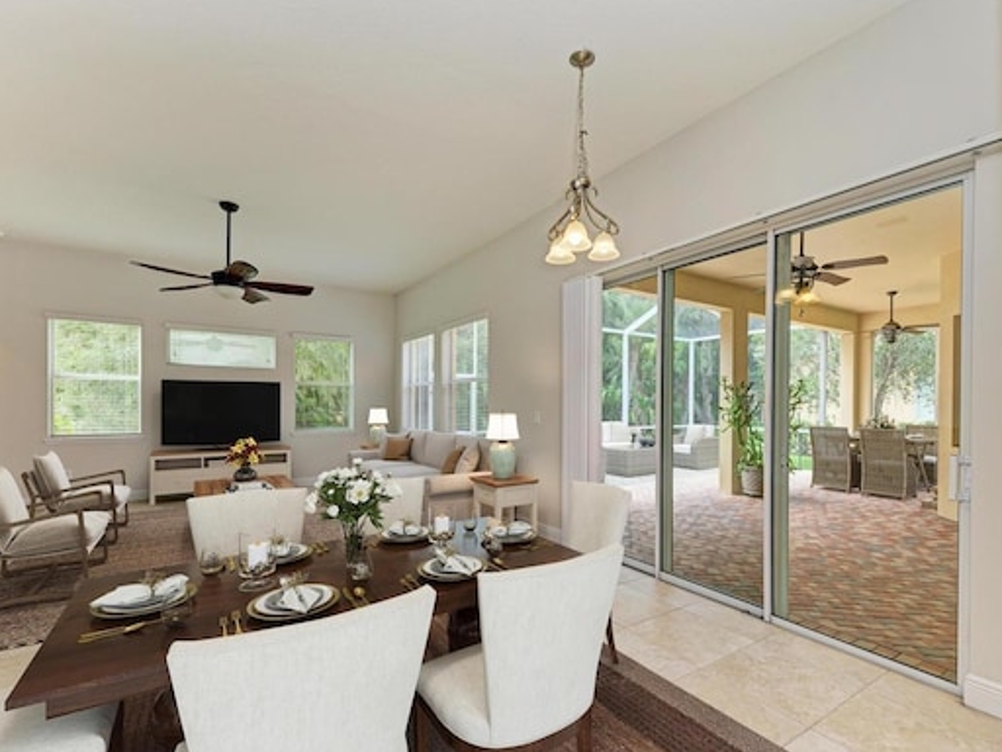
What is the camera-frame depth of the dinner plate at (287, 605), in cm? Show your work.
Edges: (245, 612), (340, 594)
Physical span parallel to the image plane ~ 30.5 cm
Span in pixels = sqrt((340 - 245)**2 + (612 - 594)**2) = 97 px
Focal length ~ 490 px
Depth = focal length * physical span / span in pixels = 490 * 30.5 / 97 = 154.1 cm
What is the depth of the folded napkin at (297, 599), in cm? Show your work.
Edges: (280, 596), (322, 601)
Physical span parallel to the image plane ~ 13.6 cm
Span in pixels = sqrt((322 - 280)**2 + (601 - 596)**2) = 42 px
Depth = focal length * physical span / span in pixels = 490 * 13.6 / 42 = 158.7 cm
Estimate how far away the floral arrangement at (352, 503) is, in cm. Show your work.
Edges: (314, 481), (384, 519)
Physical span parallel to the image plane ~ 30.8 cm
Span in pixels = sqrt((384 - 314)**2 + (519 - 481)**2) = 80 px
Depth = focal length * physical span / span in pixels = 490 * 30.8 / 80 = 188.7 cm
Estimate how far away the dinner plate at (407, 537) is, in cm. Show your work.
Edges: (379, 540), (429, 535)
Physical span parallel to the image plane ~ 23.5 cm
Span in pixels = sqrt((429 - 379)**2 + (540 - 535)**2) = 50 px
Depth = focal length * physical span / span in pixels = 490 * 23.5 / 50 = 230.3 cm
